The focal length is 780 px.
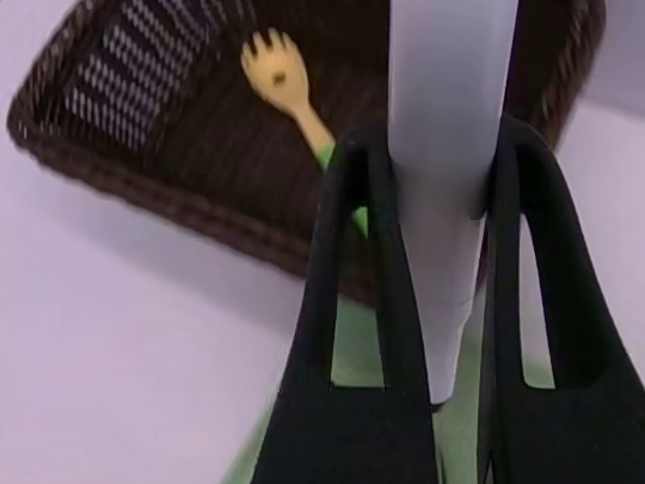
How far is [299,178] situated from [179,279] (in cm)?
9.5

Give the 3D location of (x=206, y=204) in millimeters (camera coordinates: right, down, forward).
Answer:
(-55, -18, 372)

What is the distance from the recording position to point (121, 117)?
490 mm

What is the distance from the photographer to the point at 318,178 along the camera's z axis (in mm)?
469

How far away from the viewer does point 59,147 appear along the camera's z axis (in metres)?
0.418

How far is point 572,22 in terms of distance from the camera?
36.7 centimetres

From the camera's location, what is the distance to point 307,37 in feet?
1.664

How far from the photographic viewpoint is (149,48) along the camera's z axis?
493 mm

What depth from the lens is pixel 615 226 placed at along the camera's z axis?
1.371 ft

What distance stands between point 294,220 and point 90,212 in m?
0.157

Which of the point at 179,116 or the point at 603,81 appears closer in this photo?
the point at 603,81

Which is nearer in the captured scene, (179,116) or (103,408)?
(103,408)

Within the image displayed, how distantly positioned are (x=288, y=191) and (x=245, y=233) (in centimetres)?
11.2

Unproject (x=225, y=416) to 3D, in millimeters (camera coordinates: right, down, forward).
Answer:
(-52, 94, 434)

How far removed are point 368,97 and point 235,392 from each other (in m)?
0.199

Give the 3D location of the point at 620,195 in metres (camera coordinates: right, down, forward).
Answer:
(0.167, -0.026, 0.427)

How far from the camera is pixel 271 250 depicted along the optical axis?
356 mm

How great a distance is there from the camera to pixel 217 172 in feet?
1.607

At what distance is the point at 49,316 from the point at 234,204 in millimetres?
137

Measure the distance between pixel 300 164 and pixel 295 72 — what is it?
0.058 metres
